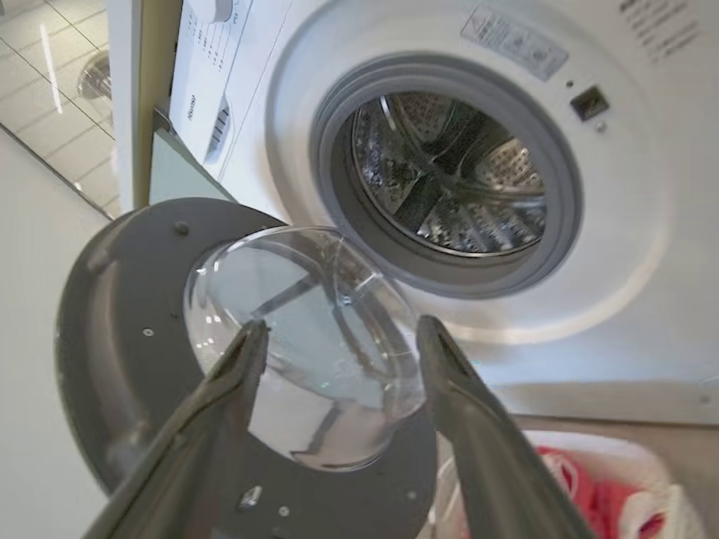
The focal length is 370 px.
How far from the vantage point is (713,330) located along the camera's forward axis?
1.243 feet

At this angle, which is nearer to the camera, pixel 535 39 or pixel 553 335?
pixel 535 39

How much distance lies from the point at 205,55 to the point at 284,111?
0.117 m

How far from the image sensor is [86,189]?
38.04 inches

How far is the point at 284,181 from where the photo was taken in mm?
542

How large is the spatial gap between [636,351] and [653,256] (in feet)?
0.512

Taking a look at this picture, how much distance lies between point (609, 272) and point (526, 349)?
0.609 ft

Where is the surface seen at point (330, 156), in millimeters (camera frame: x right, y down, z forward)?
(-38, -145, 474)

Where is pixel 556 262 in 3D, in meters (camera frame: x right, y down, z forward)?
(0.228, -0.007, 0.435)

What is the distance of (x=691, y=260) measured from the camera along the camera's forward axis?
33.6cm

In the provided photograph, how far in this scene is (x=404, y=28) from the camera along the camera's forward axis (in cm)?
31.9

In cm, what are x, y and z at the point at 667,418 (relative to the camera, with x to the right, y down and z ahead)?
(43.3, 20.9, 51.9)

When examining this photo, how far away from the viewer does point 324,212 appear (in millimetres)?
566

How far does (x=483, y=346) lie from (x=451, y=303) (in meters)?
0.089

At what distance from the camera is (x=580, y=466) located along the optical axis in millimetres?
503

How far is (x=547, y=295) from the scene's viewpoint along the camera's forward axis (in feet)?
1.582

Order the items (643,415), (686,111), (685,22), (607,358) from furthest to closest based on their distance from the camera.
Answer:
(643,415), (607,358), (686,111), (685,22)

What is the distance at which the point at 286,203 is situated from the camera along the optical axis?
0.573m

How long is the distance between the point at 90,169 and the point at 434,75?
3.473ft

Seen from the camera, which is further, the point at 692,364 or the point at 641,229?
the point at 692,364

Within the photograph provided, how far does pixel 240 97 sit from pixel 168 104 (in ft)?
0.535

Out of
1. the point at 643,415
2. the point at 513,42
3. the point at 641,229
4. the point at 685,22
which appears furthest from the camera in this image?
the point at 643,415

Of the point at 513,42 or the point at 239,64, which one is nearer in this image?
the point at 513,42
